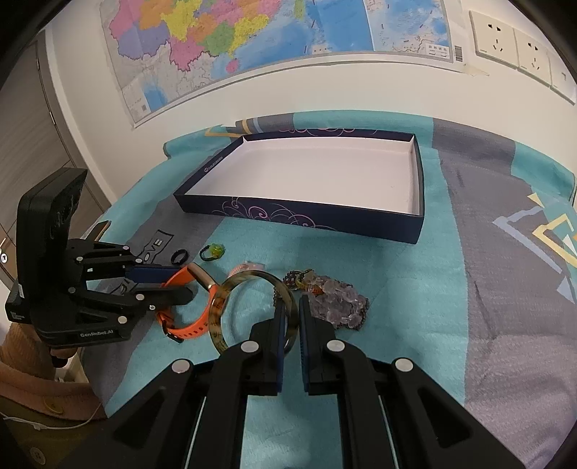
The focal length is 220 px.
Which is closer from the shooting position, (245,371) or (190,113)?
(245,371)

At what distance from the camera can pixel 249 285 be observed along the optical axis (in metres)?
0.179

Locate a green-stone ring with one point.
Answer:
(212, 251)

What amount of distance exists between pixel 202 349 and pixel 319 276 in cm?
10.5

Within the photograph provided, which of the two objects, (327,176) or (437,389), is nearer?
(437,389)

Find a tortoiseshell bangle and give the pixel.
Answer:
(216, 318)

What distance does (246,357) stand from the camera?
67 millimetres

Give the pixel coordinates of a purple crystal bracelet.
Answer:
(339, 303)

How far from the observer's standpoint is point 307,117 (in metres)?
0.356

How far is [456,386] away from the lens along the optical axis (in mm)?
87

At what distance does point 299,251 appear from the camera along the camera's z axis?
19.3 cm

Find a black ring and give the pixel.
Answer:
(179, 257)

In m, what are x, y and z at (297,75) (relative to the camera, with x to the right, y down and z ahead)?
(0.014, -0.316, 0.312)

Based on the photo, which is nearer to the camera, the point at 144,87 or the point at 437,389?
the point at 437,389

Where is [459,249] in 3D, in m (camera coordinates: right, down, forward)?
(0.148, 0.000, 0.151)

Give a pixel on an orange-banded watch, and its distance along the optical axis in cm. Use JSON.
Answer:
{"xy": [192, 328], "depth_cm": 14.7}

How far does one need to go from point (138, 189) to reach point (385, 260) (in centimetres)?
53.7

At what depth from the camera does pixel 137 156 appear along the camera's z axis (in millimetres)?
682

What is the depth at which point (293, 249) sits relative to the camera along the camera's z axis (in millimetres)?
195

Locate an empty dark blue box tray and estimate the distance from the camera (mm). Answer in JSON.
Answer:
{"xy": [303, 217], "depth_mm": 201}

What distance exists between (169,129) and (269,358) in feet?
2.292

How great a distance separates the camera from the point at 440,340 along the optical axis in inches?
4.39

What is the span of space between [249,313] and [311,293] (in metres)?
0.051
